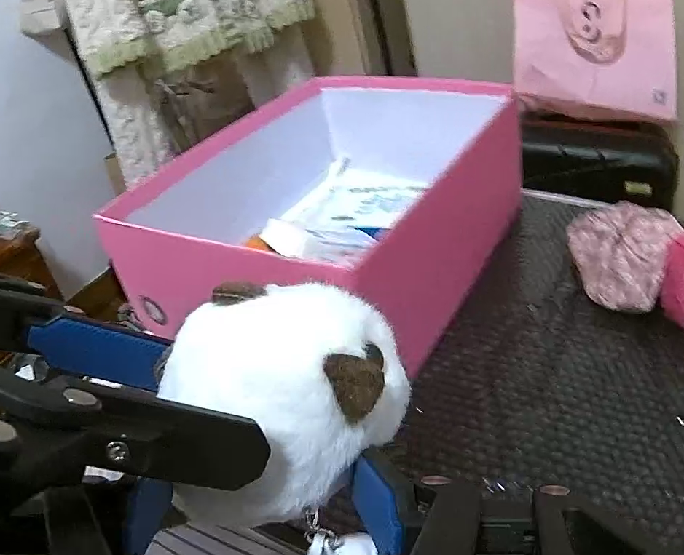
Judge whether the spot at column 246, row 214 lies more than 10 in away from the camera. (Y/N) Y
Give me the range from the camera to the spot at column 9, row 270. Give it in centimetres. Roughly 104.4 cm from the viewpoint.
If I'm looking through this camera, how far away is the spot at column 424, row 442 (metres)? 0.287 m.
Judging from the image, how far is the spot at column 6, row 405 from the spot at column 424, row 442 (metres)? It's about 0.243 m.
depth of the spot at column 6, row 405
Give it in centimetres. 7.7 cm, roughly.
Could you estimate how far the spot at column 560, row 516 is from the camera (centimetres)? Around 8.0 cm.
